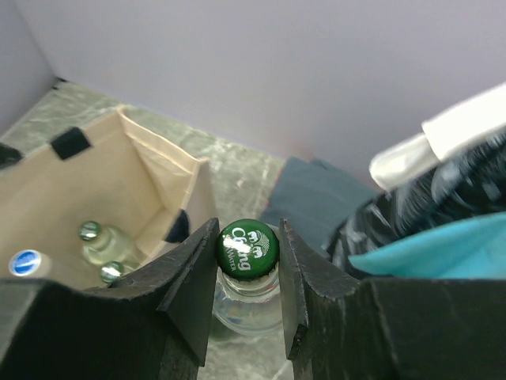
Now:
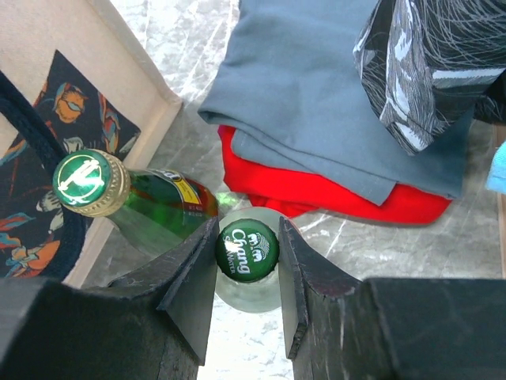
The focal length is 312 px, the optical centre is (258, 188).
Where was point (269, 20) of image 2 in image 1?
[283, 211]
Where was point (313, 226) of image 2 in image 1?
hidden
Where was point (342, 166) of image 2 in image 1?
hidden
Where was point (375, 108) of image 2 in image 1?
hidden
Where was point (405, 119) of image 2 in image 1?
hidden
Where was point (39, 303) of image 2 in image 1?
on the gripper
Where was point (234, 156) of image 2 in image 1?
hidden
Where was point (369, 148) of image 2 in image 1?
hidden
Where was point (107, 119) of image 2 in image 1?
hidden
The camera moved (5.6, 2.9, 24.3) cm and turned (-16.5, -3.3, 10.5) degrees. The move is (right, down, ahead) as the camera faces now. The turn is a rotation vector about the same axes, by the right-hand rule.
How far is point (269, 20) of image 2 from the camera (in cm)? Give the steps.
In image 1: (283, 211)
Lens distortion: small
Corrected for the turn = (283, 211) rotated by (16.5, 3.3, -10.5) degrees = (297, 114)
Shift in y = 114 − 20 = 94 px
Pixels from centre = 114 − 188 = -74 px
Depth = (focal length × move down − pixels from centre × move ahead) / shift = (312 × 2.9 − (-74) × 24.3) / 94 = (904.8 − (-1798.2)) / 94 = 2703 / 94 = 28.8 cm
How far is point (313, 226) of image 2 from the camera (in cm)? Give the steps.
In image 1: hidden, so can't triangulate
Depth ≈ 30.1 cm
